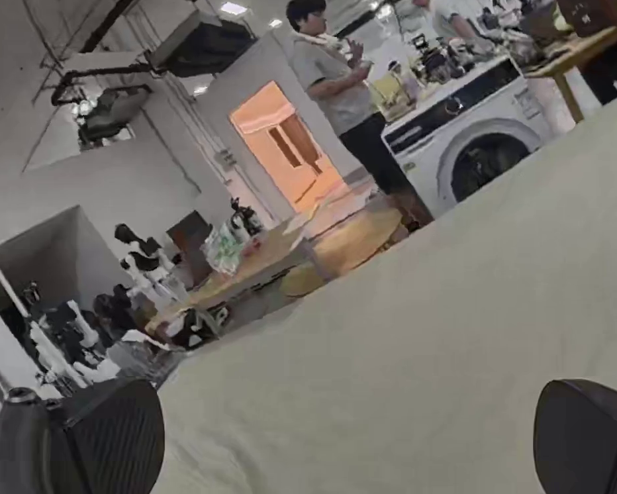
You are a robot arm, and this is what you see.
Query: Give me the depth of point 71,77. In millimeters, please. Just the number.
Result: 3880
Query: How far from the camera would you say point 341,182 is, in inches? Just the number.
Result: 257.9
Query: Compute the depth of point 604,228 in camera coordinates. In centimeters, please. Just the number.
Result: 50.3
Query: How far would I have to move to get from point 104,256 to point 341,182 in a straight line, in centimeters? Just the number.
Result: 407.1
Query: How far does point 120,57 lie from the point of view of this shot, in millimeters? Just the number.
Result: 4086
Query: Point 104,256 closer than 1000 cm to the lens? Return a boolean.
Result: true
